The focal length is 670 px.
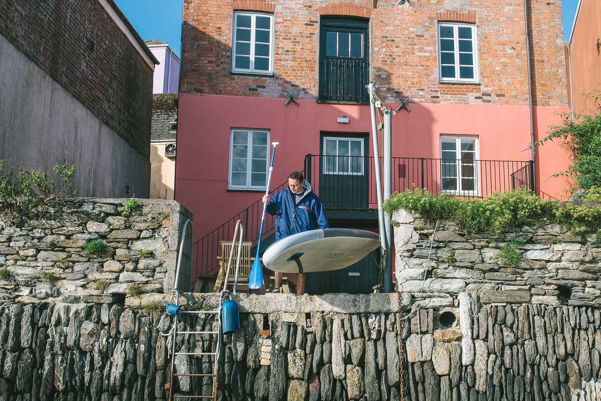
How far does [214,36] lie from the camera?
48.3 ft

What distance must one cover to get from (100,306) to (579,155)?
32.2 feet

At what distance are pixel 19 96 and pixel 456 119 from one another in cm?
889

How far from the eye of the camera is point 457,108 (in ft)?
48.7

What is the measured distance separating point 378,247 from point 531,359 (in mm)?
3185

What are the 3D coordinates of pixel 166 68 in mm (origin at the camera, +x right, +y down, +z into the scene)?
(-4985, -4928, 25062)

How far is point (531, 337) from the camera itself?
8.59 metres

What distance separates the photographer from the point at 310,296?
8908 millimetres

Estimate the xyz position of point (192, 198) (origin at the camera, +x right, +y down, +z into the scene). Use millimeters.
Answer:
(-2257, -37, 14069)

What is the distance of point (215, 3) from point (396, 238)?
8.04m

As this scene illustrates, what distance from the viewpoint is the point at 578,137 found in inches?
525

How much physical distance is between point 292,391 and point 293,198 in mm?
2573

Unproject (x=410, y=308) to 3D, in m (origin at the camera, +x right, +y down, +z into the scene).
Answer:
(1.47, 1.43, 8.89)

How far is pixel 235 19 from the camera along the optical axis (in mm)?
14990

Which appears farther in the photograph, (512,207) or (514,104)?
(514,104)

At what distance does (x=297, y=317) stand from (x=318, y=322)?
287 mm

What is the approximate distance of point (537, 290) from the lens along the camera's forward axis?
355 inches

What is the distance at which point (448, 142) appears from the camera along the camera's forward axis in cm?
1490

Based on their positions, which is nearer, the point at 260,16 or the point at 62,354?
the point at 62,354

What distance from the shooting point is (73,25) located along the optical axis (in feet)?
42.9
